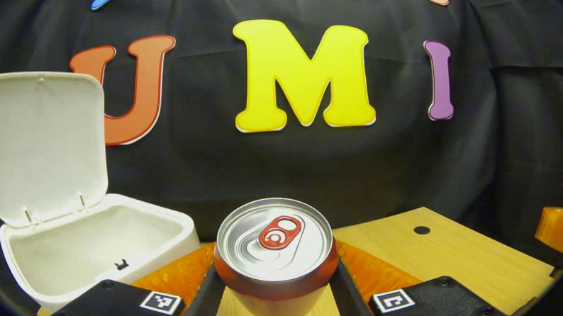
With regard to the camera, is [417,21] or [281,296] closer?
[281,296]

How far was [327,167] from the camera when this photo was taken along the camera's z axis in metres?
0.525

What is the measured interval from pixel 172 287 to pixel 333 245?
0.090 metres

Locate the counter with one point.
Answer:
(467,257)

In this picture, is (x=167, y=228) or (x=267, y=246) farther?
(x=167, y=228)

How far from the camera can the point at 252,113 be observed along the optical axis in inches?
18.42

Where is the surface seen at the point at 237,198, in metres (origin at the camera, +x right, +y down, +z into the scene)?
(-0.097, 0.102, 0.492)

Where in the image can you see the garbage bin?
(96, 244)

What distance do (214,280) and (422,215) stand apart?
73.5 centimetres

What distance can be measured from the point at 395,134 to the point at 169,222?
1.820 ft

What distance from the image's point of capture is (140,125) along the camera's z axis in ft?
1.386

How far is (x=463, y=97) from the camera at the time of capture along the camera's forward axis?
559 millimetres

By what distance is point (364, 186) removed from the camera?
56.6cm

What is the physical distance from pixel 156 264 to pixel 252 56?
46.9 cm

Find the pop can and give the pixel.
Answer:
[276, 257]

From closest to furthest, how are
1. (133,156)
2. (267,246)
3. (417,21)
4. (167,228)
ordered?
(267,246) → (167,228) → (133,156) → (417,21)

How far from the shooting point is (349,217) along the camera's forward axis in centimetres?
58.2

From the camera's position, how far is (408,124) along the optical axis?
543 mm

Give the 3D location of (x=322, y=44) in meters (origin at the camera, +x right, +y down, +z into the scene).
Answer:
(0.101, -0.308, 0.477)

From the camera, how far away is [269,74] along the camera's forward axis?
0.462 meters
